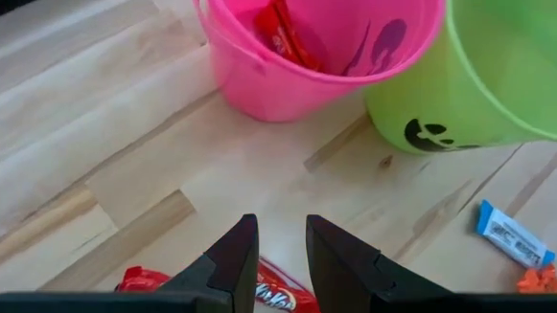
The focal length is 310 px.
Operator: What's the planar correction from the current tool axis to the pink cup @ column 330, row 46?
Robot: Right by 5.6 cm and up by 6.8 cm
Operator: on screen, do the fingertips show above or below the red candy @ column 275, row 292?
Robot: Above
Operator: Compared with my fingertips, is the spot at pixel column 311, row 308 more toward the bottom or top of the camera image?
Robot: Bottom
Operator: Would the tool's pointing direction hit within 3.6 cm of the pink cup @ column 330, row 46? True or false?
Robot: False
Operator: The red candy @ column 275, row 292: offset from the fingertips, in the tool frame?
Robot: Right by 0.4 cm, down by 10.0 cm and forward by 8.3 cm
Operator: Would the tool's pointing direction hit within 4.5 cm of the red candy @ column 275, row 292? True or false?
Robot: False
